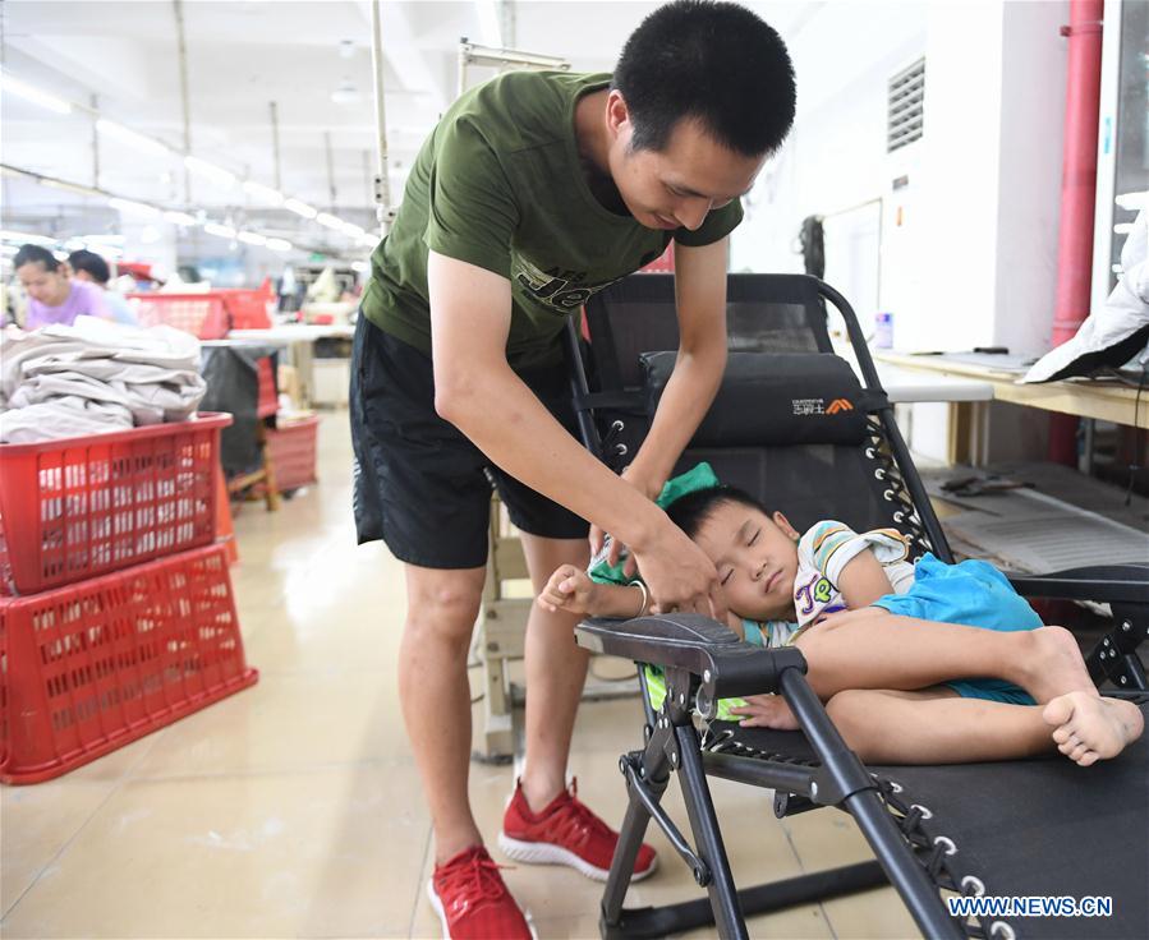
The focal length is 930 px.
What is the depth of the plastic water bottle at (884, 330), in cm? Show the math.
Endpoints: (884, 311), (883, 349)
Actual size ≈ 16.5 cm
Size in pixels = √((884 - 883)² + (349 - 311)²) = 38 px
Depth = focal length · actual size / size in pixels = 930 · 16.5 / 38 = 403.8 cm
